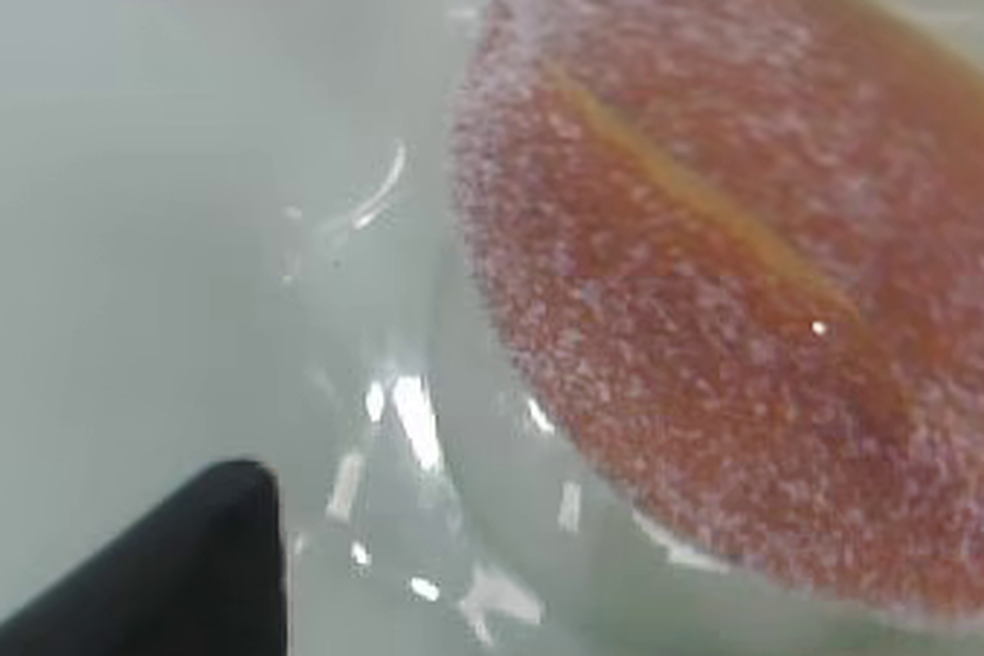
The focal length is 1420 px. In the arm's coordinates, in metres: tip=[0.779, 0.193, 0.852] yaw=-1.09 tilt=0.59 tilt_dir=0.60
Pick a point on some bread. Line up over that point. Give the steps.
Bread: at (811, 285)
Going straight down, the gripper lands at: (726, 543)
Gap right in the image ~ 0.009 m
Gap up in the image ~ 0.027 m
Image right, in the arm's axes = (cos(yaw), sin(yaw)) = (cos(-1.09), sin(-1.09)) = (0.462, -0.887)
Image up, in the arm's axes = (-sin(yaw), cos(yaw)) = (0.887, 0.462)
Move = gap right * image right + gap up * image up = 0.009 * (0.462, -0.887) + 0.027 * (0.887, 0.462) = (0.028, 0.004) m
Target = tip + move = (0.779, 0.193) + (0.028, 0.004) = (0.807, 0.197) m
Length of the move = sqrt(0.028**2 + 0.004**2) = 0.028 m
Lined up already (within 0.02 m)? 0.028 >= 0.02, so no
